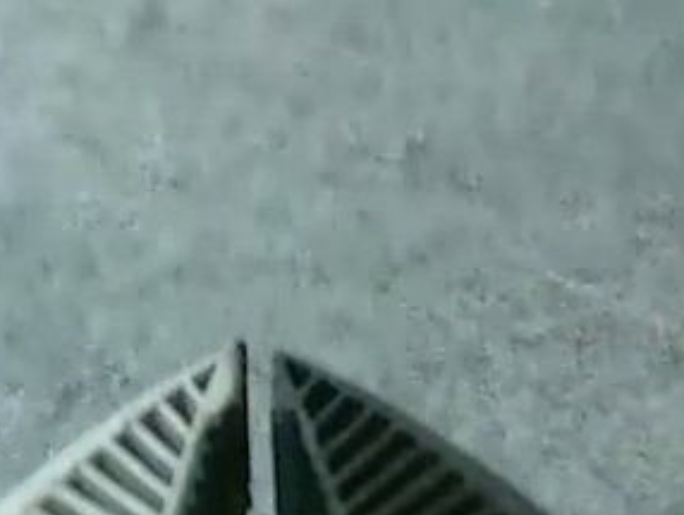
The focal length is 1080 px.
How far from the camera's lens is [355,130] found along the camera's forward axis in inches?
13.56

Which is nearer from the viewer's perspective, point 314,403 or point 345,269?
point 314,403

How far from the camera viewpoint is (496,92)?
36.0cm

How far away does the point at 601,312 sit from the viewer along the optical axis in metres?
0.303

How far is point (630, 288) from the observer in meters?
0.309

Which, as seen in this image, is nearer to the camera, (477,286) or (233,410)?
(233,410)

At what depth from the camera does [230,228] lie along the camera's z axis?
1.035 feet

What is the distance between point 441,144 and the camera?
1.121 feet

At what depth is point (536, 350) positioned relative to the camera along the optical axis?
29.3cm

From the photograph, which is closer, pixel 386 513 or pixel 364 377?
pixel 386 513

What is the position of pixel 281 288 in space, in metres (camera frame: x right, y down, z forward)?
(-0.017, 0.009, 0.303)

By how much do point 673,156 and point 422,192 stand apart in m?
0.085

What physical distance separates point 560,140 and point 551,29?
0.192ft

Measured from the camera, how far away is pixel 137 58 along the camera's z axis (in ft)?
1.189

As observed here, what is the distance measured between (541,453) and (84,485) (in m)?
0.184

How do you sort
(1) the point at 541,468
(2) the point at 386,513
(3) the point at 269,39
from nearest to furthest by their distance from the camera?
(2) the point at 386,513 → (1) the point at 541,468 → (3) the point at 269,39

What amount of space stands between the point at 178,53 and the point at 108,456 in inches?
10.72

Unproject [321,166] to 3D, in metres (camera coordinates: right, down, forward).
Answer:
(-0.006, -0.028, 0.334)

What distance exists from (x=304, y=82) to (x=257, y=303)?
0.093 meters

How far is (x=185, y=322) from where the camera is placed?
0.294 metres

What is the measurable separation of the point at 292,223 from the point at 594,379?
9.7cm

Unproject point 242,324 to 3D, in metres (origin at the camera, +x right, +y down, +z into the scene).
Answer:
(-0.027, 0.018, 0.294)

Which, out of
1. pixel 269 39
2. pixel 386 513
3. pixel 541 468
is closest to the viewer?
pixel 386 513
